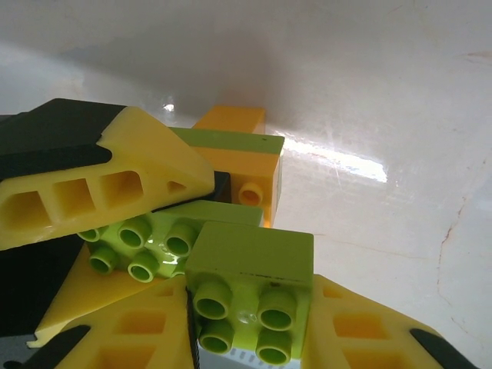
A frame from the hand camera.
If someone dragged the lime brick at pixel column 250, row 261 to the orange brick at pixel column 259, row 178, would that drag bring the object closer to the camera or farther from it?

farther

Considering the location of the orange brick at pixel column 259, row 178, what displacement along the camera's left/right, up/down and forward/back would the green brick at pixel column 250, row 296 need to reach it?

right by 0.2 inches, up by 1.2 inches and forward by 1.4 inches

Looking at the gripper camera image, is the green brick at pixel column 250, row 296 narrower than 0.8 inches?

no

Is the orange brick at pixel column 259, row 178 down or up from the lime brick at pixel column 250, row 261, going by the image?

up

